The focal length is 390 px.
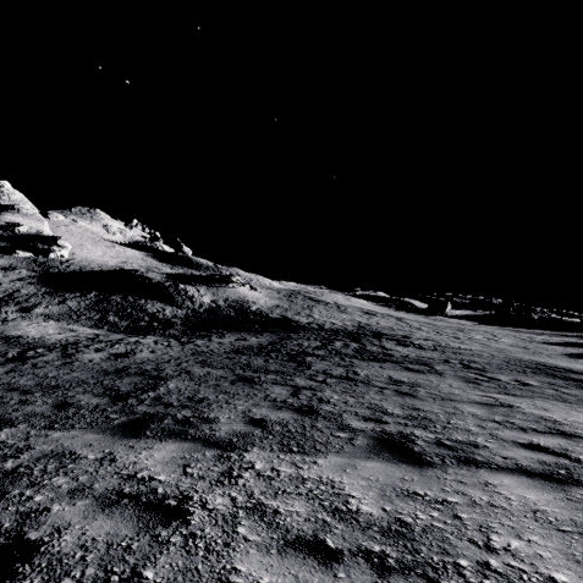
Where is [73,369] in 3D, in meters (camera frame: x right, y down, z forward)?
(-6.42, 2.39, 11.76)

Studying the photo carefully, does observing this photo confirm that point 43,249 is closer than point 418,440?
No

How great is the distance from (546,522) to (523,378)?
36.1ft

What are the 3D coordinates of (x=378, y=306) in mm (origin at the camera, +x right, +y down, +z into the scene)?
(15437, 2933, 68271)

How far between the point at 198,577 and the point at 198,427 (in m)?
4.18

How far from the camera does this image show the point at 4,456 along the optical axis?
494 centimetres

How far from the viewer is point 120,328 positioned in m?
27.4

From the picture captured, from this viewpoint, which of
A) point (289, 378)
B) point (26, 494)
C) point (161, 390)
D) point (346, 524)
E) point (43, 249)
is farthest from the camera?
point (43, 249)

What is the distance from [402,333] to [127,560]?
26690 millimetres

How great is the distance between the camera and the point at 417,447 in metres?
5.06

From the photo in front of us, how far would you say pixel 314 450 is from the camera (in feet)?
16.7

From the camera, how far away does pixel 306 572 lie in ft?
7.42

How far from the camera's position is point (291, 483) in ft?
12.6

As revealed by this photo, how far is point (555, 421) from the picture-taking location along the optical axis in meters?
6.53

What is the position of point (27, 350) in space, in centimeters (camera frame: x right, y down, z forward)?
(-1005, 234, 1530)

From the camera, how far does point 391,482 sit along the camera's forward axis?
3.89 meters

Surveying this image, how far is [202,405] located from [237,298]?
34.9 m

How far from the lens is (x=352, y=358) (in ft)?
49.5

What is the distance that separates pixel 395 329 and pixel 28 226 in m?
59.9

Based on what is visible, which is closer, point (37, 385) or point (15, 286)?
point (37, 385)

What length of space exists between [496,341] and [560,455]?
23788mm

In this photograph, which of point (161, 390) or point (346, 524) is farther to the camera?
point (161, 390)

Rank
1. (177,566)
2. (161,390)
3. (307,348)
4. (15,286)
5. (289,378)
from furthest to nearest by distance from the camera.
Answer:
(15,286) → (307,348) → (289,378) → (161,390) → (177,566)
